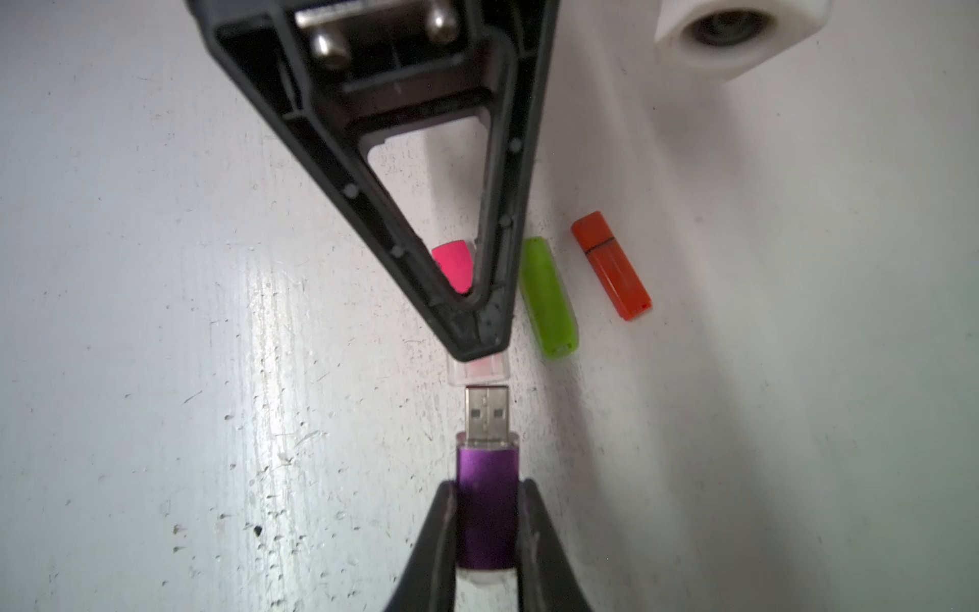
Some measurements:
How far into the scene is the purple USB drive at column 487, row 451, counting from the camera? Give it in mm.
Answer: approximately 90 mm
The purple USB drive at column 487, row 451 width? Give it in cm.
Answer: approximately 1.6 cm
